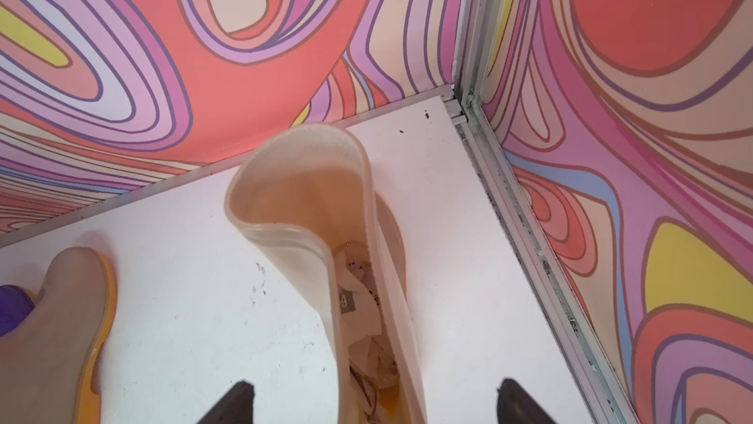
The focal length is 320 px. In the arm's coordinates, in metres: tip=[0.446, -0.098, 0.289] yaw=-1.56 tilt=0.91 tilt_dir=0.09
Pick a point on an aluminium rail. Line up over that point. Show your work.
Aluminium rail: pixel (554, 276)
Where the gripper would land: (403, 383)
Error right in the picture: about 0.192 m
Error up in the picture: about 0.115 m
Picture right, in the arm's axes = (cos(yaw), sin(yaw)) = (cos(-1.56), sin(-1.56)) = (0.011, -1.000)
Picture up, in the arm's axes = (-sin(yaw), cos(yaw)) = (1.000, 0.011)
Move = error right * picture right + error up * picture up = 0.192 * (0.011, -1.000) + 0.115 * (1.000, 0.011) = (0.117, -0.191) m
Target = tip + move = (0.446, -0.098) + (0.117, -0.191) = (0.563, -0.289) m
Distance to move = sqrt(0.117^2 + (-0.191)^2) = 0.224 m
Lined up already (within 0.02 m)? 0.224 >= 0.02, so no
